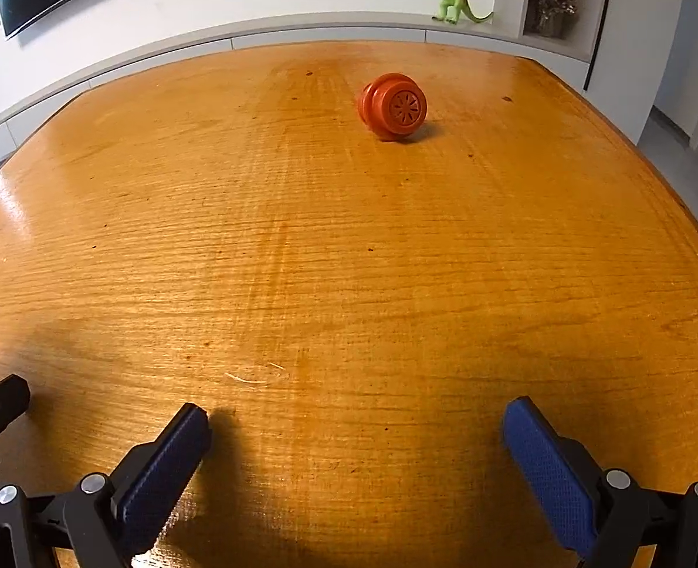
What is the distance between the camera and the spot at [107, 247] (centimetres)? The depth is 16.4 cm.
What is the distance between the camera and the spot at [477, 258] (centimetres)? The depth is 14.9 cm.
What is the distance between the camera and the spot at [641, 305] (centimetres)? The depth is 13.1 cm.
